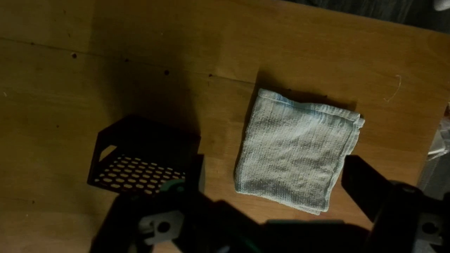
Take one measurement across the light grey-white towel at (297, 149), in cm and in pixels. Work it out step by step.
Physical size: about 19.9 cm
Edges: (282, 203), (311, 103)
Size in pixels = sqrt((311 - 282)^2 + (203 - 103)^2) = 104 px
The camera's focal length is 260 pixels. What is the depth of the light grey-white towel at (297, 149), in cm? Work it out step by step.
Distance from the camera = focal length * physical size / size in pixels = 260 * 19.9 / 104 = 49.8 cm
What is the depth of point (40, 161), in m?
0.491
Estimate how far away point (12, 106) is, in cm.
46.4
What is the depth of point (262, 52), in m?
0.450
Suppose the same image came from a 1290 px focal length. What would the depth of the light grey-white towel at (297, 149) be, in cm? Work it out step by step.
Distance from the camera = focal length * physical size / size in pixels = 1290 * 19.9 / 104 = 246.8 cm
